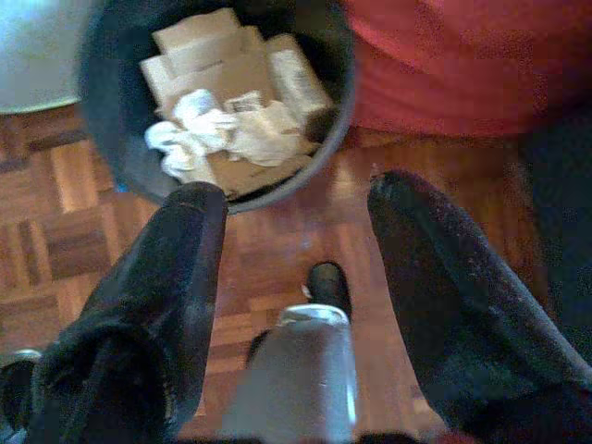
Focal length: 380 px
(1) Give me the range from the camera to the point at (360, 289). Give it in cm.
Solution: Approximately 63.6 centimeters
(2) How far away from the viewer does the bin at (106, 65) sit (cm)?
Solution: Approximately 43.5 centimeters
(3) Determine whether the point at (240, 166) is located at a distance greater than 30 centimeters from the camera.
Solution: Yes
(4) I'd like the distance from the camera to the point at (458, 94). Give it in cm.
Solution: Approximately 49.0 centimeters
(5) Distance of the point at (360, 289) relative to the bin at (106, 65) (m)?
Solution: Approximately 0.488 meters
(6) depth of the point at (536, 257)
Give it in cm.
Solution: Approximately 62.1 centimeters
